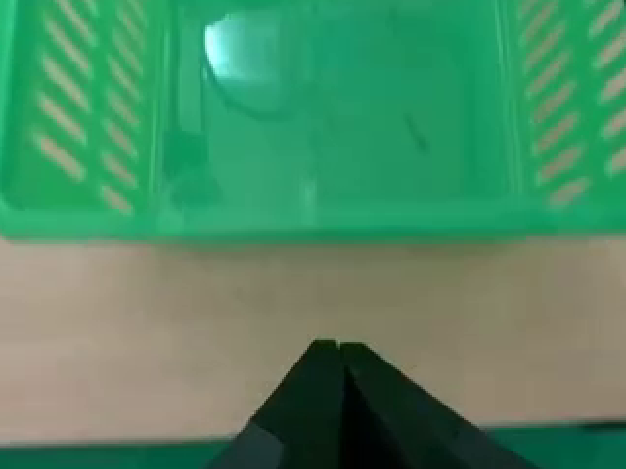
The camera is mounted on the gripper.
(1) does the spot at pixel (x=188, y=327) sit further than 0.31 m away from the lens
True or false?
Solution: false
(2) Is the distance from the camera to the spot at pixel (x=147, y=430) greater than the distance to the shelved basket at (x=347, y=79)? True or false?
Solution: false
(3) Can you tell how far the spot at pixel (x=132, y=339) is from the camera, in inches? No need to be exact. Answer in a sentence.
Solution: The z-distance from the camera to the spot at pixel (x=132, y=339) is 6 in.
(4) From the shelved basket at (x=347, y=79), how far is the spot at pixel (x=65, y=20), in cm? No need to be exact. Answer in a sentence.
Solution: The shelved basket at (x=347, y=79) and the spot at pixel (x=65, y=20) sit about 7 cm from each other.
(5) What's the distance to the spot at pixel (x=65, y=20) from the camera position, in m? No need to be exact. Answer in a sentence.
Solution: Relative to the camera, the spot at pixel (x=65, y=20) sits at a depth of 0.12 m.
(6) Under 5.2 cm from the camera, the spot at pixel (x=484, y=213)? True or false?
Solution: false
